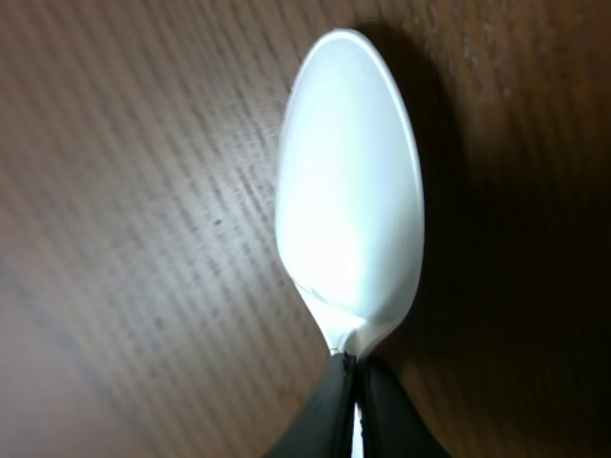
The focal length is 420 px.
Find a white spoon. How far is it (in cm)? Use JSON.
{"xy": [348, 188], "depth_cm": 8.3}
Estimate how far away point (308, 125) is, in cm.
8.1
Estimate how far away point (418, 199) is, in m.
0.08
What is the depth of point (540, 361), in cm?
9.8
